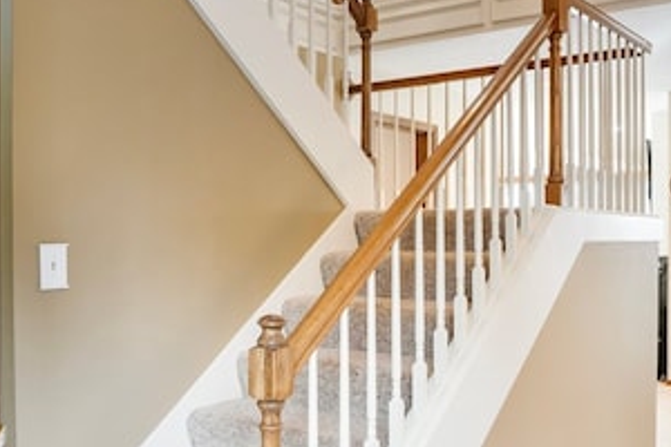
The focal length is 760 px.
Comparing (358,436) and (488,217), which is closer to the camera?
(358,436)

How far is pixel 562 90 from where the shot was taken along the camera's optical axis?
301 centimetres

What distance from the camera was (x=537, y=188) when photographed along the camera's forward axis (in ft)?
9.22

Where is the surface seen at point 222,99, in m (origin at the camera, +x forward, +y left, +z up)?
(2.95, 0.43, 0.47)

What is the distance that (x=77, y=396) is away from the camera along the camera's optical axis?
2460 mm

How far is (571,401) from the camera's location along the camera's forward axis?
3.06m

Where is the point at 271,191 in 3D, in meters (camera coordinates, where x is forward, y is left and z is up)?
(3.13, 0.26, 0.13)

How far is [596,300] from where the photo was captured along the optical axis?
10.7 ft

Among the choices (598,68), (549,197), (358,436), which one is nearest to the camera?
(358,436)

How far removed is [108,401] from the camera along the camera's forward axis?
8.34ft

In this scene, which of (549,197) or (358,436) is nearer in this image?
(358,436)

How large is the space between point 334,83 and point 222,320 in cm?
130

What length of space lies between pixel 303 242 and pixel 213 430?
0.93 meters

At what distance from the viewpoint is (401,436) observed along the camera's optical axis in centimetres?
217

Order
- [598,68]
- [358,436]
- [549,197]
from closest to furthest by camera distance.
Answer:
[358,436]
[549,197]
[598,68]

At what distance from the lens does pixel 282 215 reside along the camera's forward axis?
3.18m

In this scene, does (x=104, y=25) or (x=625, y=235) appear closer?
(x=104, y=25)

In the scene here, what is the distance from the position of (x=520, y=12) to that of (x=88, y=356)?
316 cm

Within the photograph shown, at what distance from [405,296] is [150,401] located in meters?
1.09

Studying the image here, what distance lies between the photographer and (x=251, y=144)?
305 centimetres

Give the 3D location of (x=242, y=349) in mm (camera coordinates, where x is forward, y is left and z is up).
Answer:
(2948, 355, -491)

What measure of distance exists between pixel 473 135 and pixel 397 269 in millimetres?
627

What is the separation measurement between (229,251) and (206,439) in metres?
0.70
